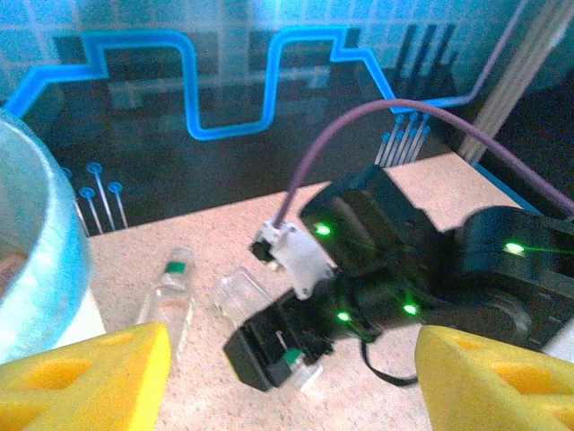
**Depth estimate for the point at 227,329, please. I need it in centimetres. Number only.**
46.3

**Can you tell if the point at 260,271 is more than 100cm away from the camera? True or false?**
False

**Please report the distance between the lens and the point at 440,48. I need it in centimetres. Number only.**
59.7

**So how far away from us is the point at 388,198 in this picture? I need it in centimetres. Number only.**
23.3

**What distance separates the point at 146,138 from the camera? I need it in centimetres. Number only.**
47.1

